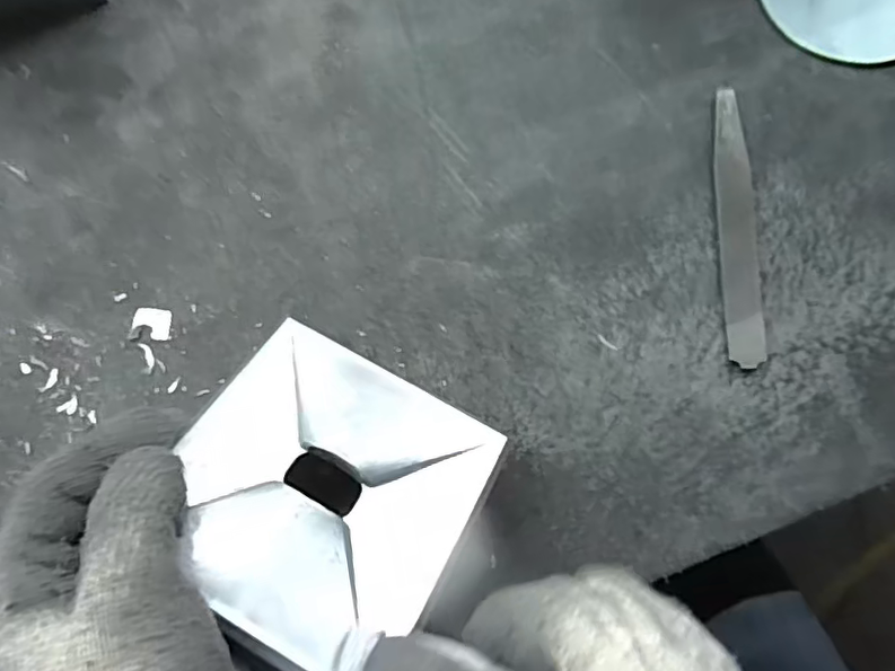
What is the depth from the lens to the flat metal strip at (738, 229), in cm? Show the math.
Edges: (723, 87), (748, 371)
True size parallel to the image plane ~ 16.1 cm
Apparent size = sqrt((748 - 723)**2 + (371 - 87)**2) = 285 px
Focal length ~ 630 px
Depth = focal length * true size / apparent size = 630 * 16.1 / 285 = 35.6 cm
